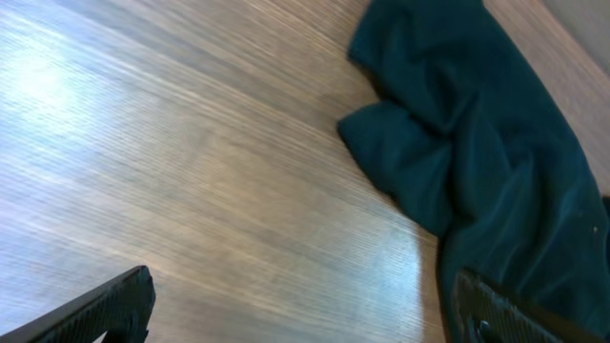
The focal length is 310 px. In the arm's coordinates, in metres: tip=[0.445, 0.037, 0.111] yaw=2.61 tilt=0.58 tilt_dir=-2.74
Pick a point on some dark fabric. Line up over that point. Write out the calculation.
Dark fabric: pixel (462, 146)
Spot straight below the gripper: (237, 220)
Offset right in the picture ≈ 0.171 m
Offset up in the picture ≈ 0.055 m
Picture right, in the arm's axes = (cos(yaw), sin(yaw)) = (cos(2.61), sin(2.61)) = (-0.862, 0.507)
Picture up, in the arm's axes = (-sin(yaw), cos(yaw)) = (-0.507, -0.862)
Move = offset right * picture right + offset up * picture up = 0.171 * (-0.862, 0.507) + 0.055 * (-0.507, -0.862) = (-0.175, 0.039) m
New position = tip + move = (0.445, 0.037) + (-0.175, 0.039) = (0.270, 0.076) m
Distance to move = sqrt((-0.175)^2 + 0.039^2) = 0.179 m
Lined up before the move (within 0.02 m)? 0.179 >= 0.02, so no
